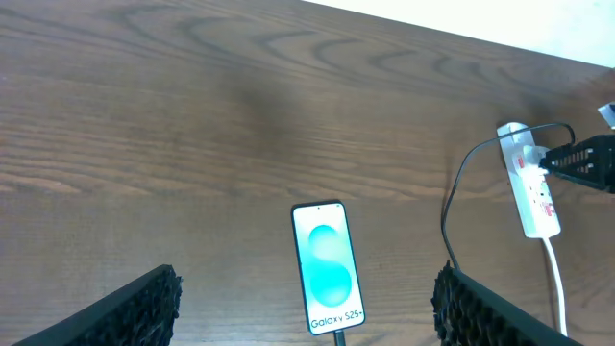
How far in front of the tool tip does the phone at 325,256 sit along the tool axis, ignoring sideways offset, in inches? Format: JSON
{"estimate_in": 9.6}

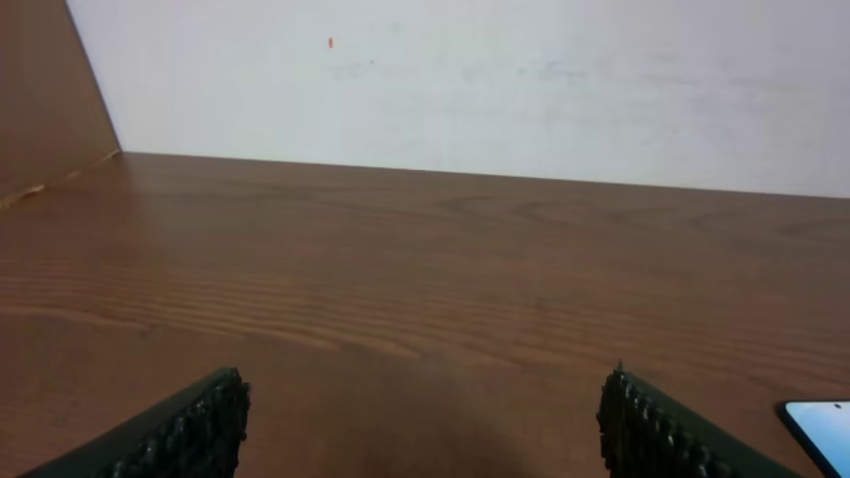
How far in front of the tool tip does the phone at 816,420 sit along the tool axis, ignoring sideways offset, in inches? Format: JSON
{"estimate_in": 4.9}

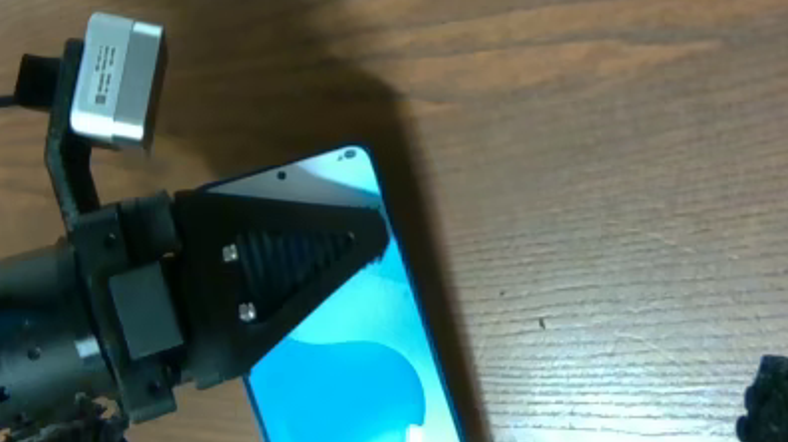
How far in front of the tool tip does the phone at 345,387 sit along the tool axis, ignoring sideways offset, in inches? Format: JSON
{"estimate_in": 5.2}

